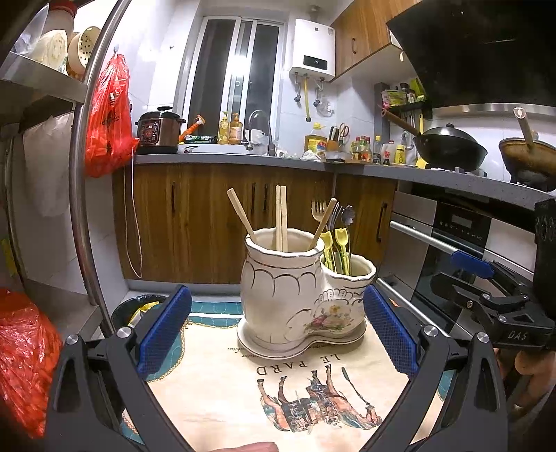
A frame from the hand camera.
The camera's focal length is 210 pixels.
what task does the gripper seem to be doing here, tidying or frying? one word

Tidying

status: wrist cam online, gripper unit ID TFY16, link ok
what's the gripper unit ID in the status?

The gripper unit ID is TFY16.

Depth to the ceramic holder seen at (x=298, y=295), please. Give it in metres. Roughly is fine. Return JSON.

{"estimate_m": 0.20}

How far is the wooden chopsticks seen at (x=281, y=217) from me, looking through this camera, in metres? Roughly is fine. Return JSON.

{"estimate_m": 0.26}

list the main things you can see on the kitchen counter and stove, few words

rice cooker, faucet, bottles, wok, pan

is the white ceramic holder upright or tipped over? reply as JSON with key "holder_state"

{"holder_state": "upright"}

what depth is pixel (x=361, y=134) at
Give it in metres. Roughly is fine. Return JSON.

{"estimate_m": 1.35}

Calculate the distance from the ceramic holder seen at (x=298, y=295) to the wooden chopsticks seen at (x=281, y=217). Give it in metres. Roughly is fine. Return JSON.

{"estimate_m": 0.10}

